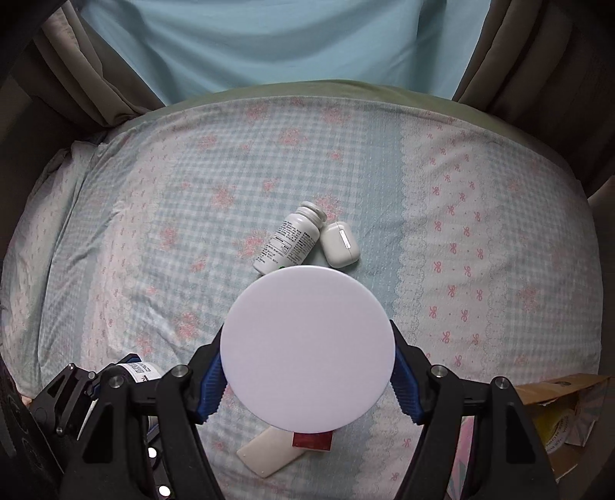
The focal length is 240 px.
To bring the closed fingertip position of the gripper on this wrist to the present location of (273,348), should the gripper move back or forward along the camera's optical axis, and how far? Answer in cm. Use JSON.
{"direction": "back", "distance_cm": 4.7}

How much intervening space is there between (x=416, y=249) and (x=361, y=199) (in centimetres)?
10.6

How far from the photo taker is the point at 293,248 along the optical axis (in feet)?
0.908

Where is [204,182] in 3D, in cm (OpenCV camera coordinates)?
(-18.5, -14.4, 37.5)

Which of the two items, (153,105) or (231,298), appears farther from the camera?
(153,105)

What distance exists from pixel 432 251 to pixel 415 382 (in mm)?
265

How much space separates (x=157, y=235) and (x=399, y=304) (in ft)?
1.338

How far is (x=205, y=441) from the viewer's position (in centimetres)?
25.4

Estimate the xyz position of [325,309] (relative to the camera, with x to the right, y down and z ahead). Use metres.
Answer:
(0.007, 0.017, 0.084)

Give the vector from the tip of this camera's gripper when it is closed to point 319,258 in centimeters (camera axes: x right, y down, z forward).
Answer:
(1.5, -4.3, 18.3)

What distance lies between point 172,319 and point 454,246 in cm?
43.1

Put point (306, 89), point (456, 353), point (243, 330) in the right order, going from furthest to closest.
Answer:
point (306, 89), point (456, 353), point (243, 330)

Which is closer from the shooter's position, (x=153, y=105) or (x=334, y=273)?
(x=334, y=273)

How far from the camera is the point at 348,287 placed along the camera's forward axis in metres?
0.085

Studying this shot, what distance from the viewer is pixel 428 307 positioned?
0.273 m

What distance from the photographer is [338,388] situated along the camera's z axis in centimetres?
7.9

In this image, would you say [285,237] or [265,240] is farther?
[265,240]

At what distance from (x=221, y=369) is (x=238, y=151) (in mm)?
396

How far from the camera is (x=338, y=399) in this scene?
0.078 meters

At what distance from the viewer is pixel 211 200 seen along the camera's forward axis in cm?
36.2

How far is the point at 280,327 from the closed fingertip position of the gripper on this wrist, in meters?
0.049

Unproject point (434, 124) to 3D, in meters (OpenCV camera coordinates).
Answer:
(0.241, -0.264, 0.340)

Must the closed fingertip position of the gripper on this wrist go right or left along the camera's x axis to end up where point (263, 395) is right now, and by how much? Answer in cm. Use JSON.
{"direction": "left", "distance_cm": 1.8}

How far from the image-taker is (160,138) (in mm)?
441

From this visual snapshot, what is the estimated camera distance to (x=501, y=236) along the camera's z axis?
0.911ft

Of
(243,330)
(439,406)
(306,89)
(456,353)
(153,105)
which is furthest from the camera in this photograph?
(153,105)

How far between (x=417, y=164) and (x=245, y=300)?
1.180 feet
